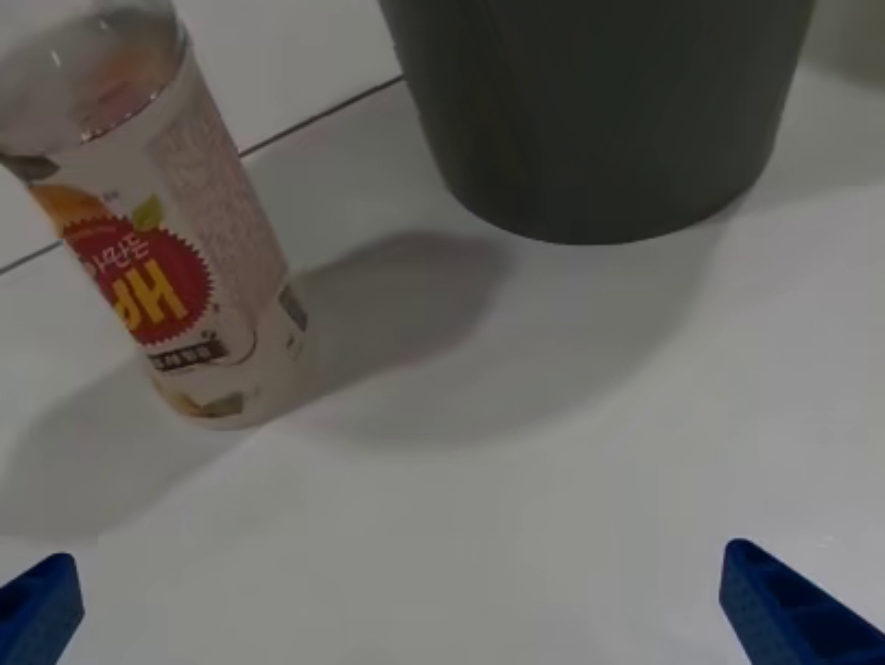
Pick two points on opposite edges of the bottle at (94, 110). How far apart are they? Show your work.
True size ≈ 6.2 cm
Opposite edges: (12, 173), (190, 39)
Size in pixels = √((190 - 12)² + (173 - 39)²) = 223 px
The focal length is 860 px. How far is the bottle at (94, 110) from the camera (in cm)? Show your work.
Distance from the camera = focal length × true size / size in pixels = 860 × 6.2 / 223 = 23.9 cm
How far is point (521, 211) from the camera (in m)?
0.356
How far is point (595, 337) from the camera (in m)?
0.329
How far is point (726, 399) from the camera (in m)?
0.300
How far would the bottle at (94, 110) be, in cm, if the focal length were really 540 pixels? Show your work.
Distance from the camera = focal length × true size / size in pixels = 540 × 6.2 / 223 = 15.0 cm
